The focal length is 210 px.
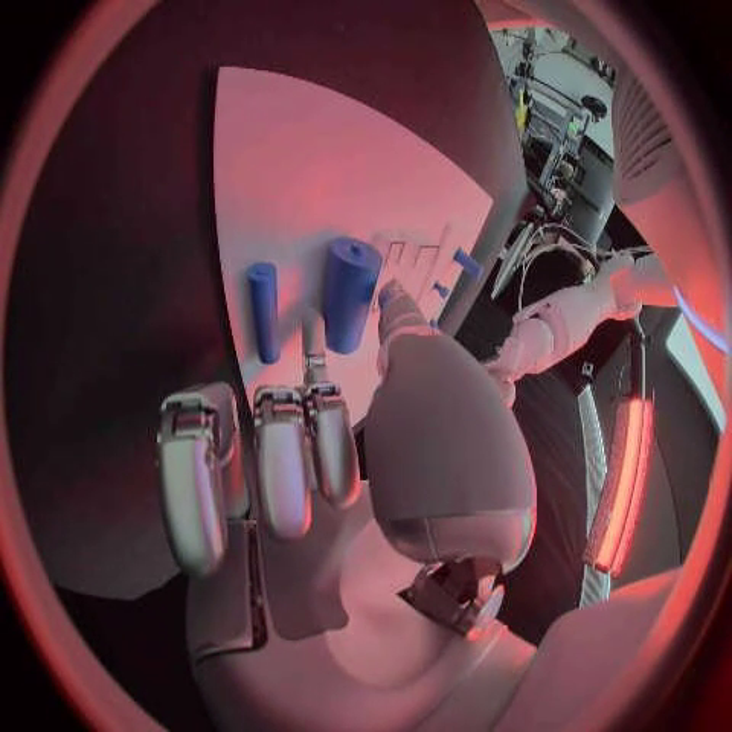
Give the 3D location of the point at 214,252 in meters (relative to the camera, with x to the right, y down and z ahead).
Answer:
(-0.070, -0.042, 0.077)

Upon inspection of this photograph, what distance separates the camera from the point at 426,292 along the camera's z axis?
0.881 feet

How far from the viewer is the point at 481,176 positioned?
0.648 ft

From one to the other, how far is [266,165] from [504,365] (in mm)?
452

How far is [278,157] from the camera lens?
0.071 meters

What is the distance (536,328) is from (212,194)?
1.645 feet

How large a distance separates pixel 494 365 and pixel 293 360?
15.60 inches

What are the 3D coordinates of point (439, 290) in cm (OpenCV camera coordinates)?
(10.7, -8.1, 26.4)

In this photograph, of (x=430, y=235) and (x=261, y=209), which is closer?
(x=261, y=209)

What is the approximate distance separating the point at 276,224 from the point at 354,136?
2.30 inches

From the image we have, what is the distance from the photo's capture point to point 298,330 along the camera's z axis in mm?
146

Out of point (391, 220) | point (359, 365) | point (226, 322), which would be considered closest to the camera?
point (226, 322)

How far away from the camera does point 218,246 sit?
77mm

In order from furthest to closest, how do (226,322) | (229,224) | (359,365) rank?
(359,365)
(226,322)
(229,224)

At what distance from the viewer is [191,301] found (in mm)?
80

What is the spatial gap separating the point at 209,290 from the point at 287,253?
45 mm

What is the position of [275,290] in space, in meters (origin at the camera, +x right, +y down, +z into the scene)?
(-0.044, -0.030, 0.097)

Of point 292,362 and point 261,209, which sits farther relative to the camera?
point 292,362

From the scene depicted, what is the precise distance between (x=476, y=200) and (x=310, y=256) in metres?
0.256

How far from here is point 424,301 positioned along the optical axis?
0.282 m

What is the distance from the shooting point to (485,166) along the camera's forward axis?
0.631ft

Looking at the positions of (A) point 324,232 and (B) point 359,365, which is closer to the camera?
(A) point 324,232

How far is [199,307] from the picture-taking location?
3.33 inches
